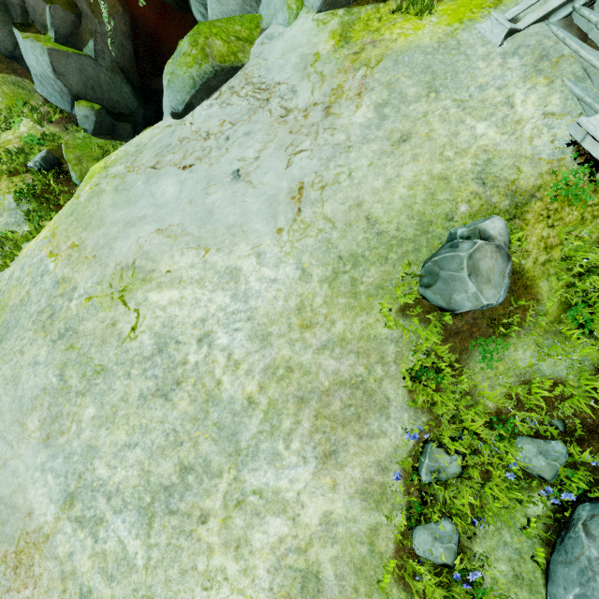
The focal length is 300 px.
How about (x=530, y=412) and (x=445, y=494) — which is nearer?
(x=445, y=494)

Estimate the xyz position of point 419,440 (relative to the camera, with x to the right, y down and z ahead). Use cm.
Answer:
(189, 222, 471)

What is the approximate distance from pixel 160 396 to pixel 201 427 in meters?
0.91

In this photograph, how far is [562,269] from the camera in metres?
4.27

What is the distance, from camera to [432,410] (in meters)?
4.64

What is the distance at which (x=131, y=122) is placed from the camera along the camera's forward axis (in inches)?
525

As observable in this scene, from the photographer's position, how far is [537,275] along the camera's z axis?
456cm

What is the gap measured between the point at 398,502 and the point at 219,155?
6865 mm

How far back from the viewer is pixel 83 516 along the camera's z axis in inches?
197

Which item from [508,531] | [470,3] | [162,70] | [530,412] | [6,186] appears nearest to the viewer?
[508,531]

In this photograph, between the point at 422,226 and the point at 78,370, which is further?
the point at 78,370

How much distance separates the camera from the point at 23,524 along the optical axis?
207 inches

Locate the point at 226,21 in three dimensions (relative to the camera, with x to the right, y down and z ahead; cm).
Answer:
(-160, -614, 661)

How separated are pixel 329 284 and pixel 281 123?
10.8ft

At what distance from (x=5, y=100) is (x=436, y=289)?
17809mm

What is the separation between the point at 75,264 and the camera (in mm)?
6430

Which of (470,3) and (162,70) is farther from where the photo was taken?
(162,70)

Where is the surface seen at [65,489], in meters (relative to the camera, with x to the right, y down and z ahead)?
(-4.06, 3.30, 5.19)

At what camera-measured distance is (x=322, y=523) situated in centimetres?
448

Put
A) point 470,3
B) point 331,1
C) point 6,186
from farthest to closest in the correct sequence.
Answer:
point 6,186 → point 331,1 → point 470,3

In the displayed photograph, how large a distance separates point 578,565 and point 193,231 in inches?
276

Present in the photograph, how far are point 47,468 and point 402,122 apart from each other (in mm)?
8599

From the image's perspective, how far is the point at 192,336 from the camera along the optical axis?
5152 mm
